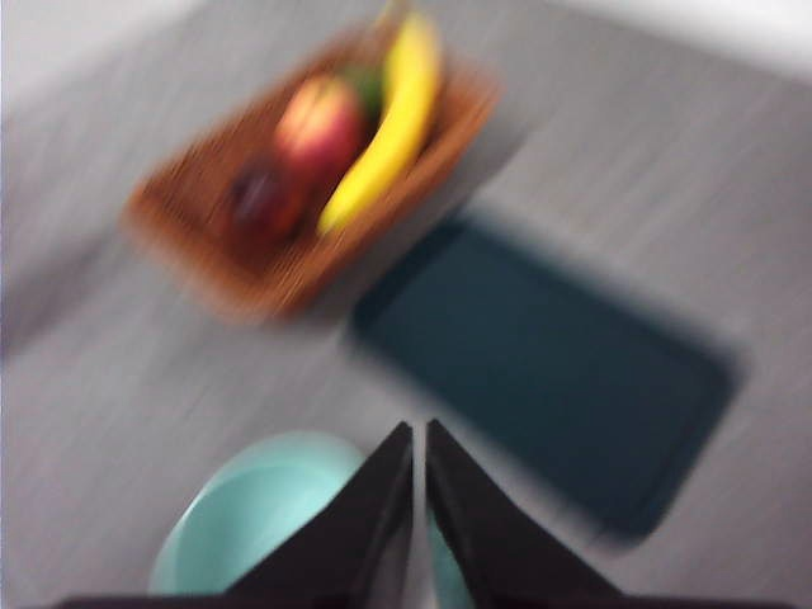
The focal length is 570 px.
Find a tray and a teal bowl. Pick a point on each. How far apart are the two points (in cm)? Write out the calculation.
Tray: at (546, 368), depth ≈ 42.6 cm
Teal bowl: at (255, 520), depth ≈ 36.1 cm
Offset in the image plane ≈ 21.6 cm
Depth offset = 42.6 - 36.1 = 6.5 cm
Distance = sqrt(offset in the image plane^2 + depth offset^2) = sqrt(21.6^2 + 6.5^2) = 22.6 cm
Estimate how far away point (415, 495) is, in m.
0.380
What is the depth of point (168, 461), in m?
0.411
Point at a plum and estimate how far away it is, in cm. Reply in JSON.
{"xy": [263, 196], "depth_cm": 47.1}
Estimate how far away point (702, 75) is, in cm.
62.1
